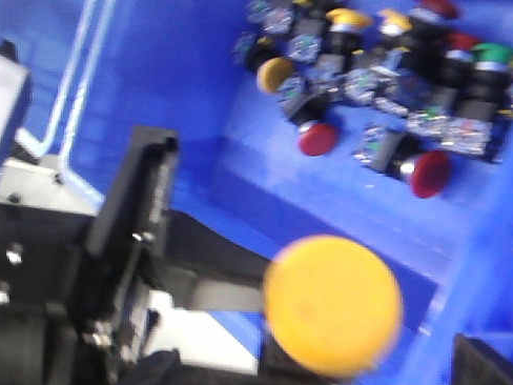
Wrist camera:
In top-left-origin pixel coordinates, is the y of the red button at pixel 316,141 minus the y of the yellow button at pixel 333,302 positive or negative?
negative
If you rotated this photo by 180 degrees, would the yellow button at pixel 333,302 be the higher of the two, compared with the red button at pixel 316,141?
yes
